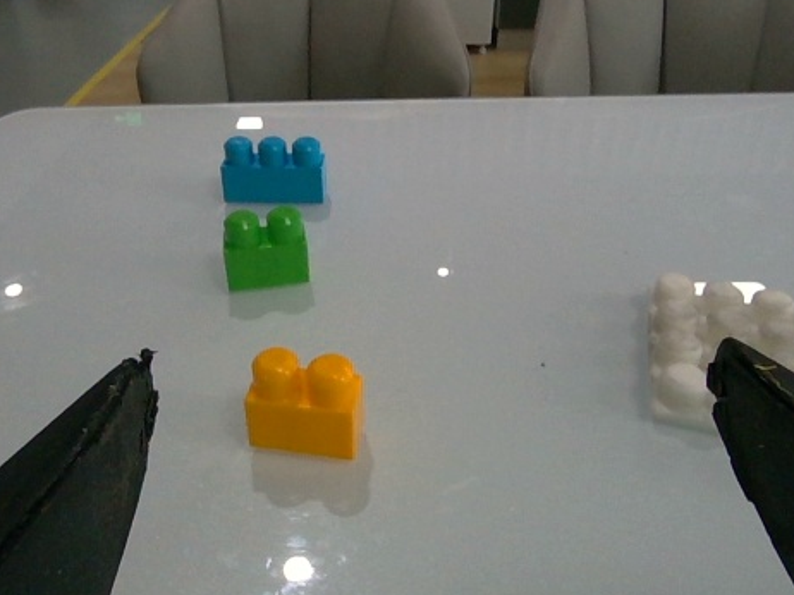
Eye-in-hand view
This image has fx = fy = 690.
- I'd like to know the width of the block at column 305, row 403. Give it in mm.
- About 66 millimeters.
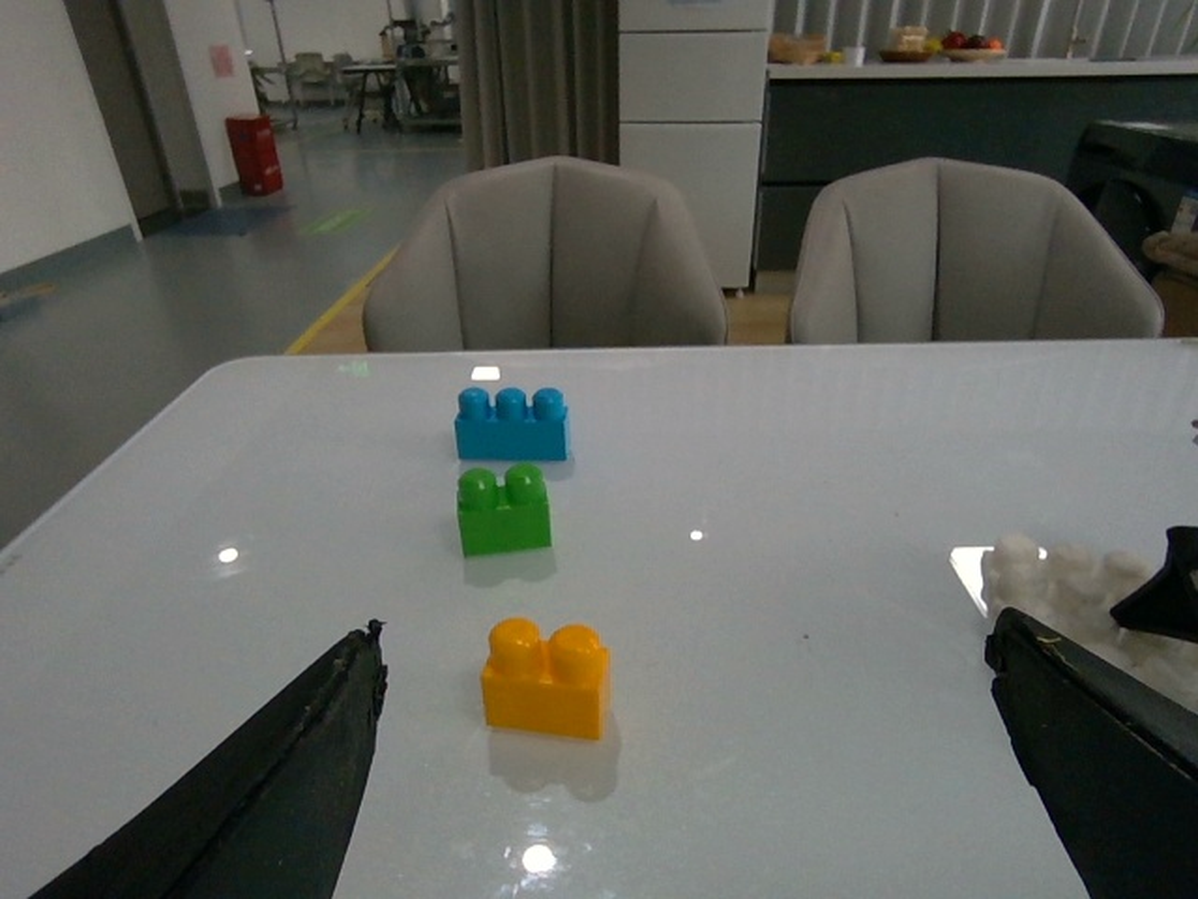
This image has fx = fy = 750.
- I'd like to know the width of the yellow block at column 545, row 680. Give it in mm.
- About 66 millimeters.
